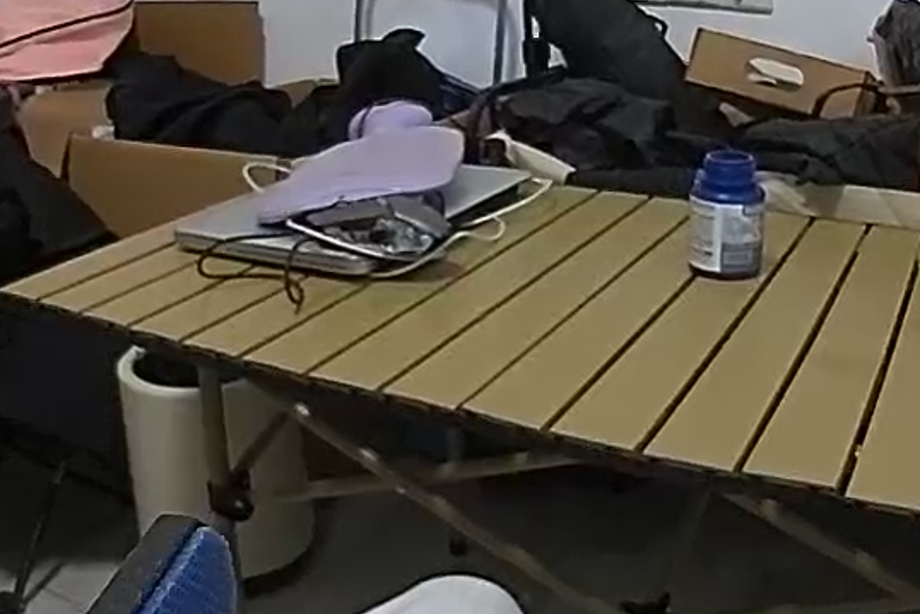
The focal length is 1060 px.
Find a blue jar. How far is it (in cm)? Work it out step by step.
Position in the image: (725, 228)
Endpoints: (725, 149), (725, 277)
Size in the image = 277 - 149 = 128 px
Real size ≈ 10.6 cm
Distance = focal length × real size / size in the image = 1060 × 10.6 / 128 = 87.8 cm
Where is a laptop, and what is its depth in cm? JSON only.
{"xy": [479, 190], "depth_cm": 103.7}
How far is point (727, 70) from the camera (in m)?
1.243
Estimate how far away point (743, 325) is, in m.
0.787
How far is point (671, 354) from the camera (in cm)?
72.7
